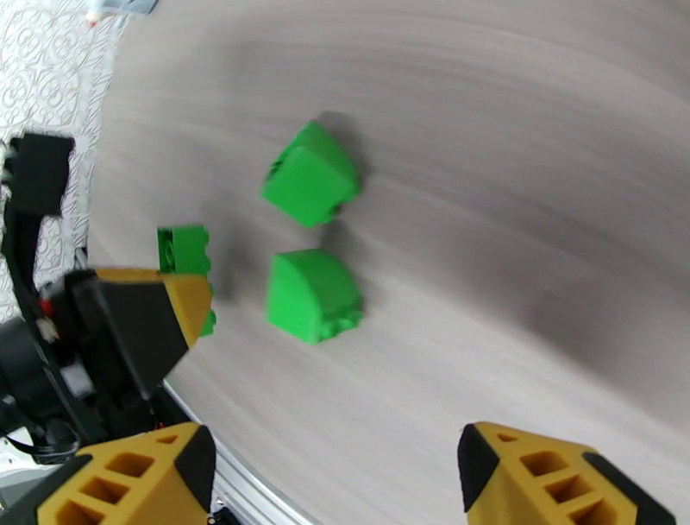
**Question:** How far from the camera would you say the spot at pixel x=404, y=299 is?
**Answer:** around 0.154 metres

**Question:** Need to know how much deeper the spot at pixel x=154, y=229 is than the spot at pixel x=520, y=371.
**Answer:** around 0.150 metres

**Question:** How much farther into the scene does the spot at pixel x=194, y=356 lie than the spot at pixel x=479, y=112?
**Answer:** around 0.138 metres

**Question:** Report the depth value at the spot at pixel x=438, y=31.
**Answer:** around 0.126 metres

**Question:** how far away is the spot at pixel x=258, y=186 from the camera in this shot
**Answer:** around 0.197 metres

